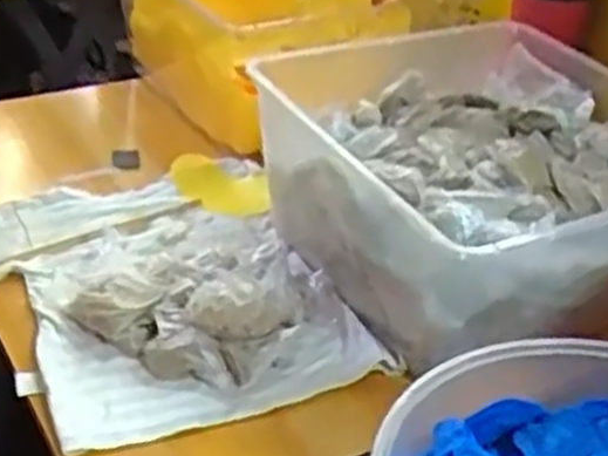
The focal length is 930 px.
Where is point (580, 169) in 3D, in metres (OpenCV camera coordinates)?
(0.226, -0.046, 0.784)

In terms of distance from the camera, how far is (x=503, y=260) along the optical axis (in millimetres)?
595

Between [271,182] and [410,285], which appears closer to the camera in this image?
[410,285]

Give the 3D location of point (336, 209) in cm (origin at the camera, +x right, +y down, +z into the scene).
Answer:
(2.6, -1.4, 74.3)

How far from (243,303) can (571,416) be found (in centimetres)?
25.6

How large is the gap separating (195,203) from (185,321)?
0.217 metres

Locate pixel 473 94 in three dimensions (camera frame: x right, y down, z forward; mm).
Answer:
(157, -121, 892)

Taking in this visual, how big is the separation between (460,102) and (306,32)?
158 millimetres

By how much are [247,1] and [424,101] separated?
15.73 inches

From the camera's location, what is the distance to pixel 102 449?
60.0 cm

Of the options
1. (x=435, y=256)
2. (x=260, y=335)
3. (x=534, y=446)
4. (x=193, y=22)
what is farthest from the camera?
(x=193, y=22)

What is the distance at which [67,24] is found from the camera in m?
1.410

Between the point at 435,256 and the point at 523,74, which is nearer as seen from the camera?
the point at 435,256

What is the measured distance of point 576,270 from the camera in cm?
65.7

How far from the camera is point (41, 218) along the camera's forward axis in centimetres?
81.5

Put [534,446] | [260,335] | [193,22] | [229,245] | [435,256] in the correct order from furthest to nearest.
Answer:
[193,22]
[229,245]
[260,335]
[435,256]
[534,446]

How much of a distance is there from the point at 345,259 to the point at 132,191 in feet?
0.849

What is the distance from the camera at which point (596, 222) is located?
2.072 feet

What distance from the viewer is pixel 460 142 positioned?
0.789 m

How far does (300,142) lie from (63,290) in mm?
221

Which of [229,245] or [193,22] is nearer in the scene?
[229,245]

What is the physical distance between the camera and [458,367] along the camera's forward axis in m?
0.473

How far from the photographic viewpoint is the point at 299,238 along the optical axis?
2.682 ft
